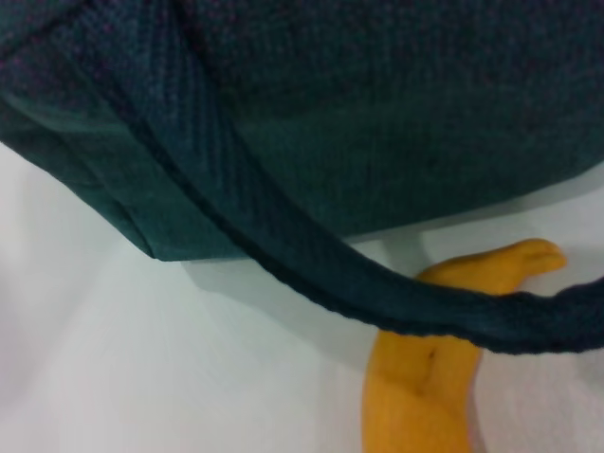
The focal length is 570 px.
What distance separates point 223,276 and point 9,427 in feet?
0.392

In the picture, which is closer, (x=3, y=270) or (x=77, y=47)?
(x=77, y=47)

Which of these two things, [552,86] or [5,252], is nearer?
[552,86]

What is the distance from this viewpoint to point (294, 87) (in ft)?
0.362

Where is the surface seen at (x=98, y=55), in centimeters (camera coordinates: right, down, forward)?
(-3.4, -2.9, 9.8)

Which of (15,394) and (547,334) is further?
(15,394)

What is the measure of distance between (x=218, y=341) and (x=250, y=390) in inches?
1.04

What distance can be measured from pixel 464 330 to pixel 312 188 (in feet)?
0.238

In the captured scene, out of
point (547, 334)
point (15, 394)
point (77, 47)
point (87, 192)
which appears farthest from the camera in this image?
point (15, 394)

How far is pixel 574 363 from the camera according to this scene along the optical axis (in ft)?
0.711

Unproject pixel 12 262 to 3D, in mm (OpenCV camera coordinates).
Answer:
(-144, 18, 291)

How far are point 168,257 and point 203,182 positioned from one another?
148mm

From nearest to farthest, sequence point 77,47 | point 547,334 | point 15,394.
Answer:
point 77,47
point 547,334
point 15,394

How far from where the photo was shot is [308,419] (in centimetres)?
23.8

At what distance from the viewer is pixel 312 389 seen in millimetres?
241

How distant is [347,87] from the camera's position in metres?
0.112

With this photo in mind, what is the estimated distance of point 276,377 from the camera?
0.807 feet

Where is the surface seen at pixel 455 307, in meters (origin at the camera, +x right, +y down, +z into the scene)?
(0.036, 0.019, 0.136)

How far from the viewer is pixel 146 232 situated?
228 millimetres

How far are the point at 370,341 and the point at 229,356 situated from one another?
62mm

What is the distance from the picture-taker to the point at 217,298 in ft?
0.860

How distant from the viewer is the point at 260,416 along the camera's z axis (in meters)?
0.242

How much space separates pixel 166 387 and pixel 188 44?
19.0cm
